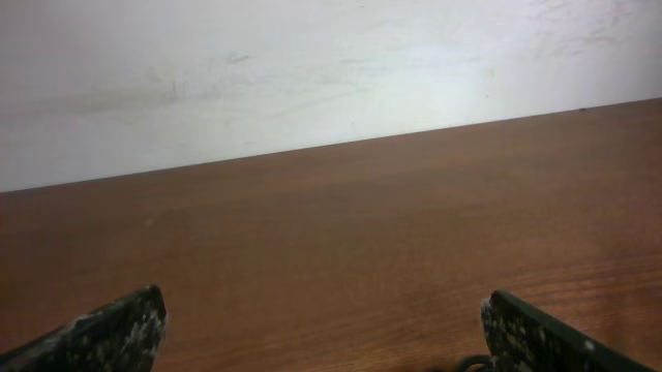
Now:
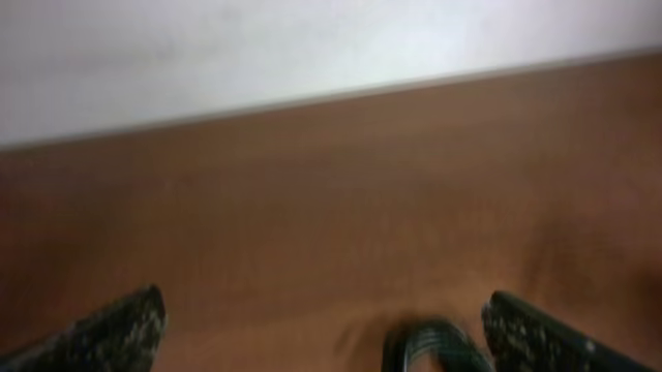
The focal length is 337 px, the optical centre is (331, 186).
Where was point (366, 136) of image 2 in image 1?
[376, 175]
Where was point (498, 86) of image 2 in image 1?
[512, 131]
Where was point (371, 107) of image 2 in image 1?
[380, 151]
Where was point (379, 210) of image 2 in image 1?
[394, 241]
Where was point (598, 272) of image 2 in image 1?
out of view
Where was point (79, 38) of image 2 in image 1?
[84, 77]
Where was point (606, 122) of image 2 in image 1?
[643, 156]
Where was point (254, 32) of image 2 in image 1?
[260, 74]
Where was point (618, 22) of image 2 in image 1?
[623, 72]
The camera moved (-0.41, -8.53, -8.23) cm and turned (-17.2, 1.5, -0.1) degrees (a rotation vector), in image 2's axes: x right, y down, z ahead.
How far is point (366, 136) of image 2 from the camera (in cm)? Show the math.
In image 1: (376, 175)
Lens distortion: small
With the camera's turn undone = (376, 175) rotated by (17.2, -1.5, 0.1) degrees = (369, 70)
Disparity in y = 70 − 136 = -66 px
Pixels from centre = 70 − 186 = -116 px
Depth = (focal length × move down − pixels from centre × move ahead) / disparity = (337 × (-8.53) − (-116) × (-8.23)) / (-66) = (-2874.61 − 954.68) / (-66) = -3829.29 / (-66) = 58.0 cm
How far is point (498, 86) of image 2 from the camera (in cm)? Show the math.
In image 1: (512, 131)
Lens distortion: small
With the camera's turn undone = (512, 131) rotated by (17.2, -1.5, 0.1) degrees = (519, 20)
Disparity in y = 20 − 86 = -66 px
Pixels from centre = 20 − 186 = -166 px
Depth = (focal length × move down − pixels from centre × move ahead) / disparity = (337 × (-8.53) − (-166) × (-8.23)) / (-66) = (-2874.61 − 1366.18) / (-66) = -4240.79 / (-66) = 64.3 cm
